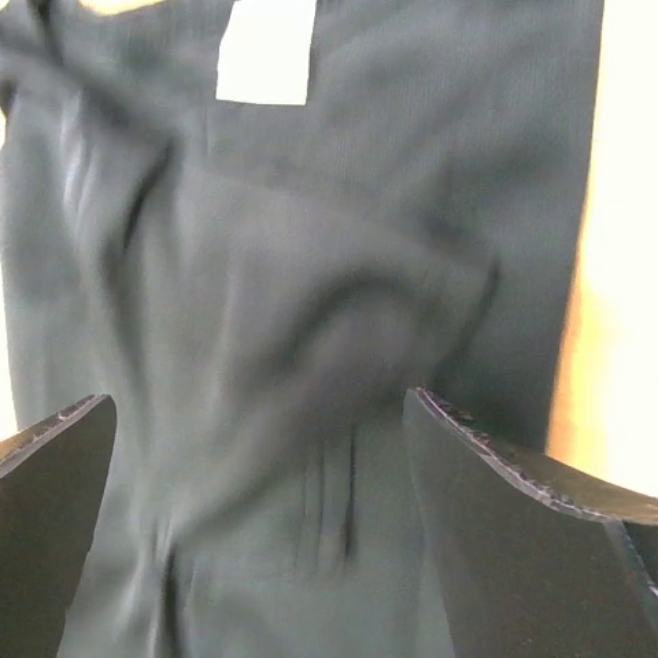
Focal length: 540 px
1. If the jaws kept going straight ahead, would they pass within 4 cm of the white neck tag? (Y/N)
N.
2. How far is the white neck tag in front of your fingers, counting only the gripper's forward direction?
9.7 cm.
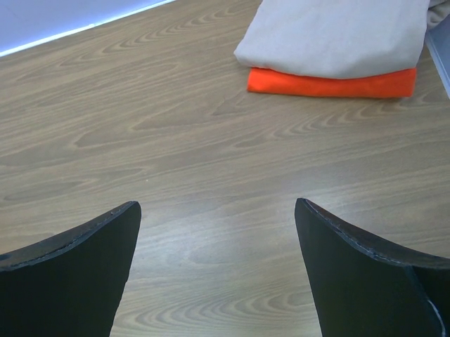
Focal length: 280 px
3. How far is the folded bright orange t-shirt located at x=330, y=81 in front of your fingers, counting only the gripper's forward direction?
22.8 cm.
